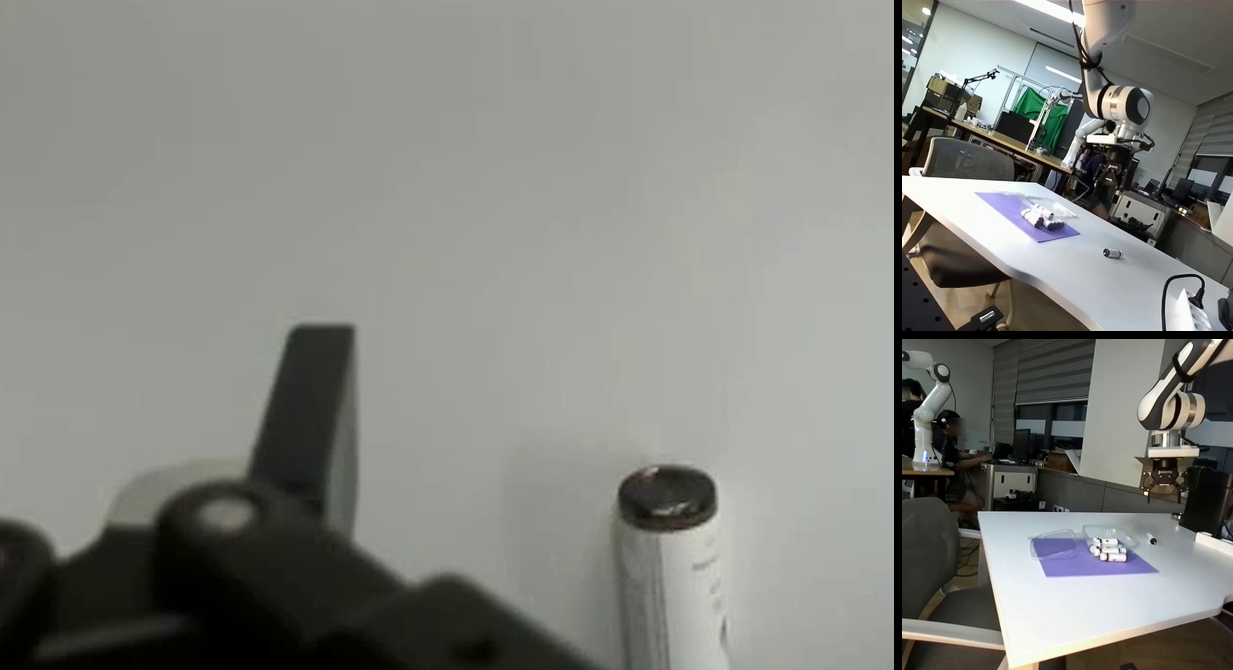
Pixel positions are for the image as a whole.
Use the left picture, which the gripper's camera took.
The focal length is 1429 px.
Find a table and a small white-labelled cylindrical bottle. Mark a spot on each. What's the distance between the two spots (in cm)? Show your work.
Table: pixel (318, 8), depth ≈ 32.8 cm
Small white-labelled cylindrical bottle: pixel (673, 600), depth ≈ 33.3 cm
Gap across the image ≈ 16.0 cm
Depth gap = 33.3 - 32.8 = 0.5 cm
Straight-line distance = √(gap across the image² + depth gap²) = √(16.0² + 0.5²) = 16.0 cm
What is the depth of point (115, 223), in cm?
34.9
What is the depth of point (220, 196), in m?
0.344
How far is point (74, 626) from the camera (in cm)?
11.0
